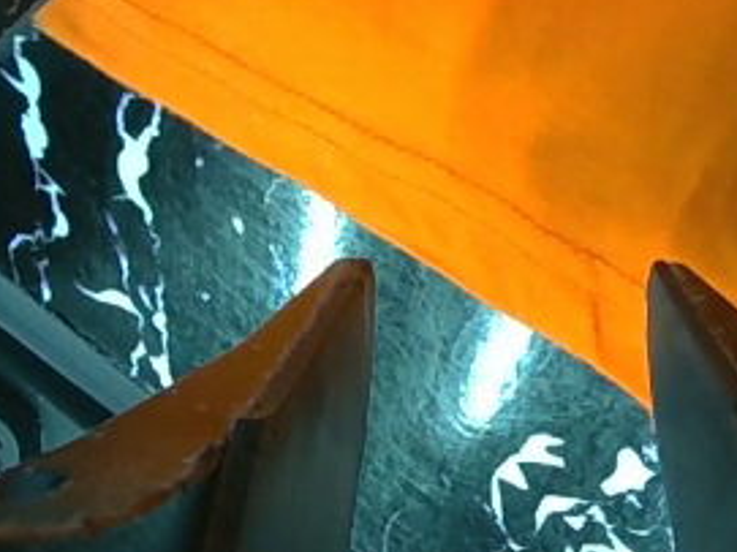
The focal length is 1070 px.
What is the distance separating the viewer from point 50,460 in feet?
0.29

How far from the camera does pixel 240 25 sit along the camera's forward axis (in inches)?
7.37

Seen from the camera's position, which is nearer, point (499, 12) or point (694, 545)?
point (694, 545)

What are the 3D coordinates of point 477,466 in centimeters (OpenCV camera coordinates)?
(2.3, 3.8, 22.2)

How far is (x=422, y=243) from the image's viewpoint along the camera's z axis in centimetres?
18.8

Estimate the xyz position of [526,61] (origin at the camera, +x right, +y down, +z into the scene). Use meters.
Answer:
(0.023, -0.031, 0.150)

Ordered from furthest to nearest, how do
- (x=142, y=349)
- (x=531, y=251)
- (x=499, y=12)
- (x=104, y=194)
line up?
(x=142, y=349) > (x=104, y=194) > (x=531, y=251) > (x=499, y=12)

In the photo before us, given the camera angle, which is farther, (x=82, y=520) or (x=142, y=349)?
(x=142, y=349)

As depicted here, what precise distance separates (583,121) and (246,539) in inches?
3.40

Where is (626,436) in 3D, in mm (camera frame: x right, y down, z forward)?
(46, 28, 188)

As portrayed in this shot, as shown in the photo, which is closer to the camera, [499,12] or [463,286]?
[499,12]

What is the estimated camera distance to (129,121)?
0.23m

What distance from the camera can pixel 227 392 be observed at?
10.0cm

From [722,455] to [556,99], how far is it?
6.9 cm

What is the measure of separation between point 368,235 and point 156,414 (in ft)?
0.36

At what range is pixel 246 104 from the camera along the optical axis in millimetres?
198

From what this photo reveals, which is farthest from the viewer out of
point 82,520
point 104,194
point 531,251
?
point 104,194

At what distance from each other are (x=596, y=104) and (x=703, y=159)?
1.7 cm

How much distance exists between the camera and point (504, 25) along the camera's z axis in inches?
5.86

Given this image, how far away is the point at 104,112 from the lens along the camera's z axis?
23.6 centimetres

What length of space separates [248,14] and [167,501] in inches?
4.96

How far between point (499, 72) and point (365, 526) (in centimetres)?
14.2

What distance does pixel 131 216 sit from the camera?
0.831 ft
